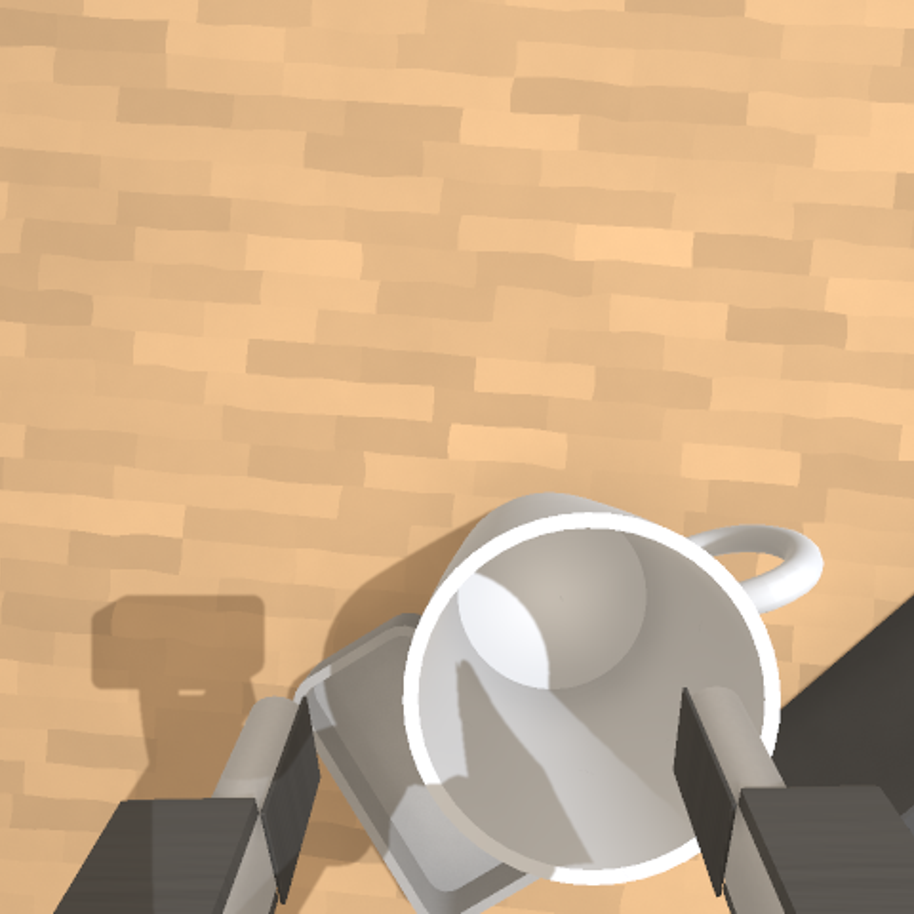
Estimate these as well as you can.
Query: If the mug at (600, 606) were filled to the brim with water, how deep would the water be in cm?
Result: 10.6 cm
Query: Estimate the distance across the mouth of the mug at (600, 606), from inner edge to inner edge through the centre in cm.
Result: 8.6 cm
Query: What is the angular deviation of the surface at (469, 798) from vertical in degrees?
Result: 1 deg
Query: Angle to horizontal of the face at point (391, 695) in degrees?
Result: 0 deg
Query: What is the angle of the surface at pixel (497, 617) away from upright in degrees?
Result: 90 deg
